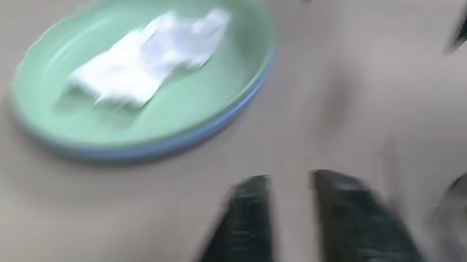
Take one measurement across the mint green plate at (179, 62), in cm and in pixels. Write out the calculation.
Actual span ~ 18.3 cm
Edges: (12, 98), (274, 42)
Apparent span = sqrt((274 - 12)**2 + (98 - 42)**2) = 268 px
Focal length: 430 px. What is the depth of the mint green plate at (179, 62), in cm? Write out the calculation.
Distance from the camera = focal length * actual span / apparent span = 430 * 18.3 / 268 = 29.4 cm
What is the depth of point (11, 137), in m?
0.289
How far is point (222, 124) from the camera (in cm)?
26.9
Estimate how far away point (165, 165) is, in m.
0.262
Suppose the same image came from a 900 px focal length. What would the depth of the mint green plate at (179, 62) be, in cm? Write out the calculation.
Distance from the camera = focal length * actual span / apparent span = 900 * 18.3 / 268 = 61.5 cm
